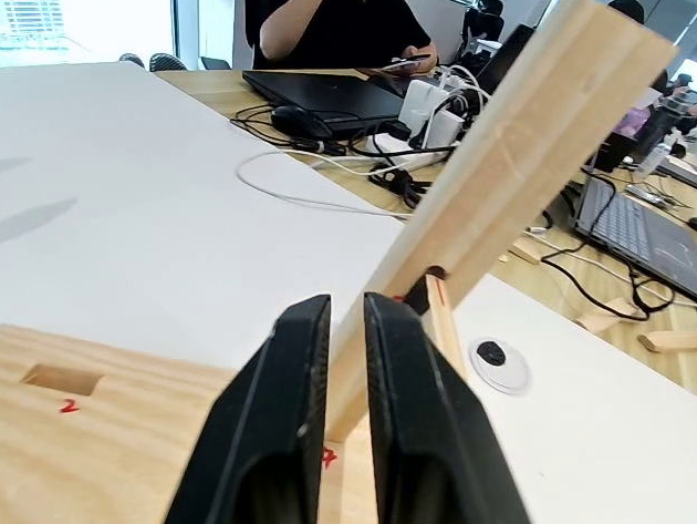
Compared with pixel <545, 229>, is pixel <491, 115> closer to the camera? Yes or no? yes
How far from the camera would you say pixel <636, 246> is? 569 mm
Ranking pixel <146, 371> and pixel <241, 102> by distance from the camera, which comes out farther? pixel <241, 102>
Which of these is closer to the viewer: pixel <575, 129> or pixel <538, 510>? pixel <575, 129>
